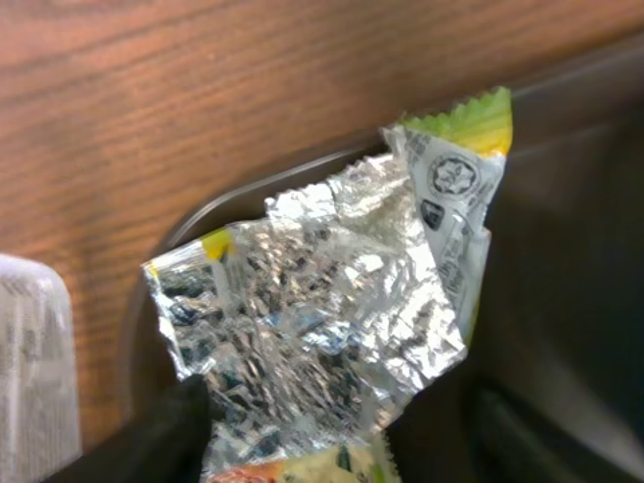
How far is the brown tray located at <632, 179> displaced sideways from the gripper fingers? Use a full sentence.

For the fingers to line up with the brown tray located at <632, 179>, the hand should shift 3.2 inches right.

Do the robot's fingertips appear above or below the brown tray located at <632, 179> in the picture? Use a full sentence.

The robot's fingertips appear below the brown tray located at <632, 179> in the picture.

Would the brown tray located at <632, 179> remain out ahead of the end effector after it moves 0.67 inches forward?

yes

